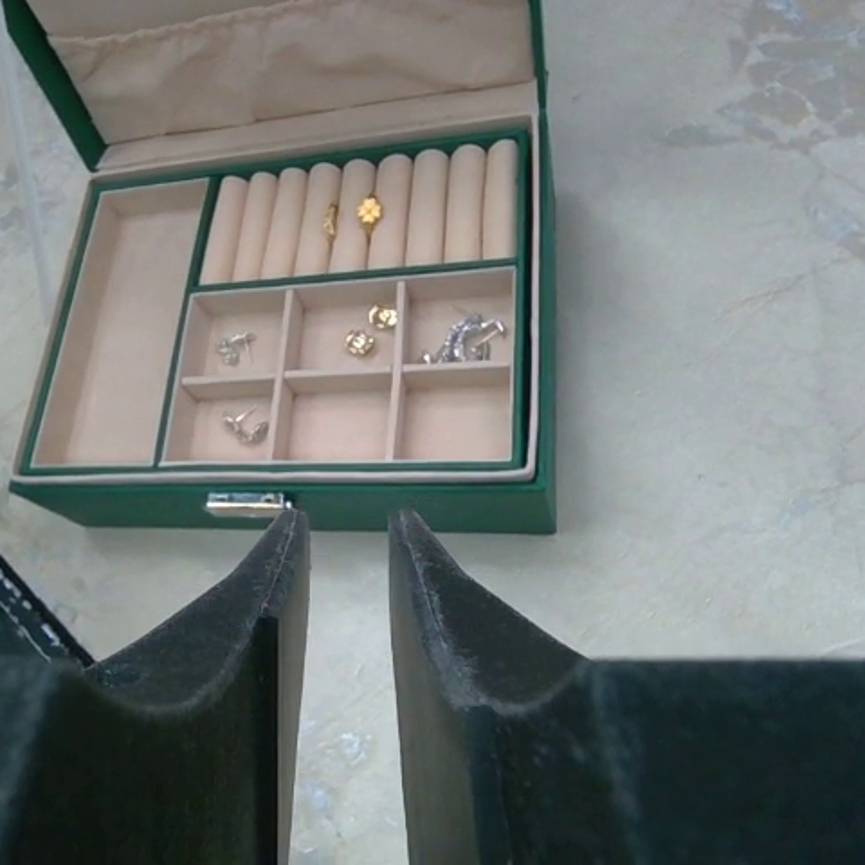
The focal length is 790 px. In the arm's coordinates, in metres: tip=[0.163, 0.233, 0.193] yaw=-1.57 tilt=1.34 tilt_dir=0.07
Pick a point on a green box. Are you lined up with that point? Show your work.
Green box: at (395, 433)
Spot straight below the gripper: (487, 672)
Offset right in the picture ≈ -0.021 m
Offset up in the picture ≈ 0.082 m
Picture right, in the arm's axes = (cos(yaw), sin(yaw)) = (cos(-1.57), sin(-1.57)) = (0.001, -1.000)
Picture up, in the arm's axes = (-sin(yaw), cos(yaw)) = (1.000, 0.001)
Move = offset right × picture right + offset up × picture up = -0.021 × (0.001, -1.000) + 0.082 × (1.000, 0.001) = (0.082, 0.021) m
Target = tip + move = (0.163, 0.233) + (0.082, 0.021) = (0.245, 0.254) m
Distance to move = √(0.082² + 0.021²) = 0.085 m
Lined up (within 0.02 m)? 0.085 ≥ 0.02, so no
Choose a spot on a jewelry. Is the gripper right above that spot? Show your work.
Jewelry: at (359, 341)
Spot straight below the gripper: (487, 672)
Offset right in the picture ≈ -0.038 m
Offset up in the picture ≈ 0.131 m
Picture right, in the arm's axes = (cos(yaw), sin(yaw)) = (cos(-1.57), sin(-1.57)) = (0.001, -1.000)
Picture up, in the arm's axes = (-sin(yaw), cos(yaw)) = (1.000, 0.001)
Move = offset right × picture right + offset up × picture up = -0.038 × (0.001, -1.000) + 0.131 × (1.000, 0.001) = (0.131, 0.038) m
Target = tip + move = (0.163, 0.233) + (0.131, 0.038) = (0.294, 0.271) m
Distance to move = √(0.131² + 0.038²) = 0.136 m
Lined up (within 0.02 m)? 0.136 ≥ 0.02, so no
